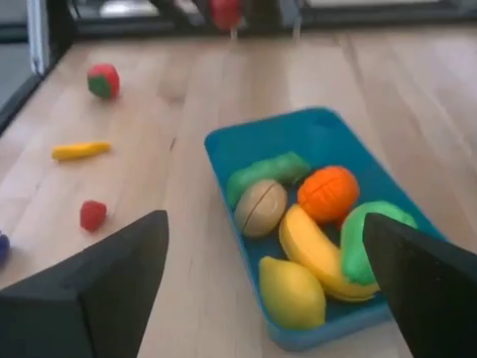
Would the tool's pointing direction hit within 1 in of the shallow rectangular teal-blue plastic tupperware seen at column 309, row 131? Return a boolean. false
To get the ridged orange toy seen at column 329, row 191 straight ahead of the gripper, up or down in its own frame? down
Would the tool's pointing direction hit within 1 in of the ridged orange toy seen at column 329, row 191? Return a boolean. false
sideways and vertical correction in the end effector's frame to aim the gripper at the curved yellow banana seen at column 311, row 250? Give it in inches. right by 1.9 in, down by 3.3 in
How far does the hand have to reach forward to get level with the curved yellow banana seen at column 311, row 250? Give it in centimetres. 12.3 cm
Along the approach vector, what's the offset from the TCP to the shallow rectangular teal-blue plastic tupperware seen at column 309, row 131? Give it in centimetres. 22.4 cm
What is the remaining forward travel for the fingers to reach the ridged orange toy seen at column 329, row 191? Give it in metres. 0.159 m
